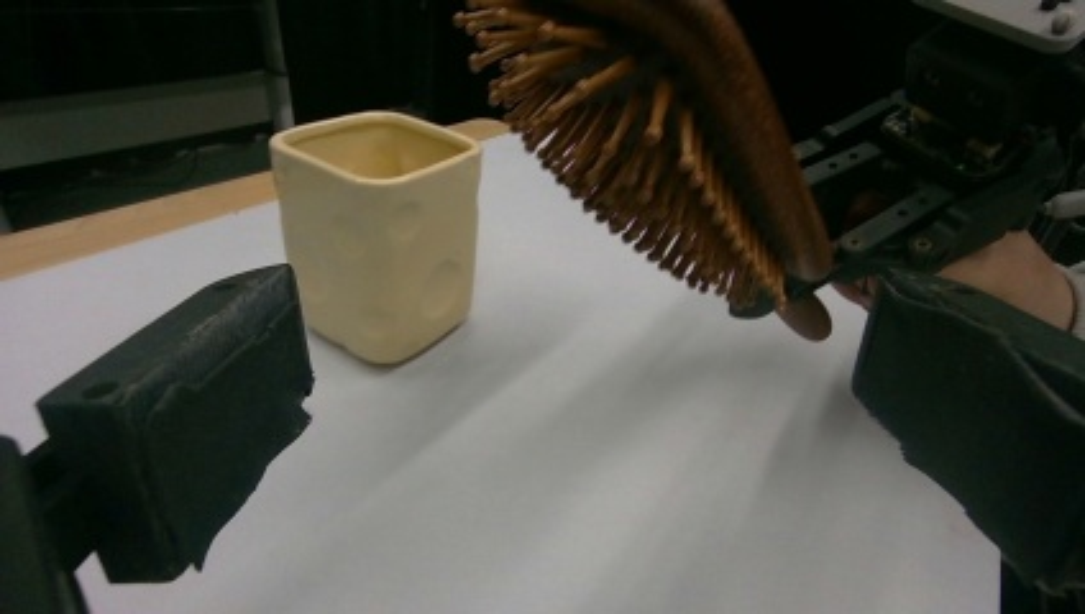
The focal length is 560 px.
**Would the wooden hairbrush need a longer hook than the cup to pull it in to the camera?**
no

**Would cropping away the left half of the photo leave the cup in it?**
no

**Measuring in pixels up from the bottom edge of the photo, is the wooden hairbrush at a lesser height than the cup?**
no

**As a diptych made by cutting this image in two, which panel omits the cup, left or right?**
right

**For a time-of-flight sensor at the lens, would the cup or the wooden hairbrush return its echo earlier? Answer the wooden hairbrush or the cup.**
the wooden hairbrush

